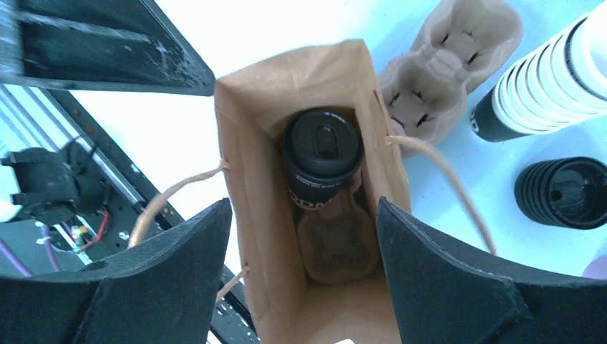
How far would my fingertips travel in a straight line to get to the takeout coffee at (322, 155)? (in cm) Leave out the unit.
16.5
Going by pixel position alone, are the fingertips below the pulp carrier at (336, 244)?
no
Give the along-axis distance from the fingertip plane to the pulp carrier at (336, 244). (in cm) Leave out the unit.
11.5
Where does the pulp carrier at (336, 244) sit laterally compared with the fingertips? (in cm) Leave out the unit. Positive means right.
4.5
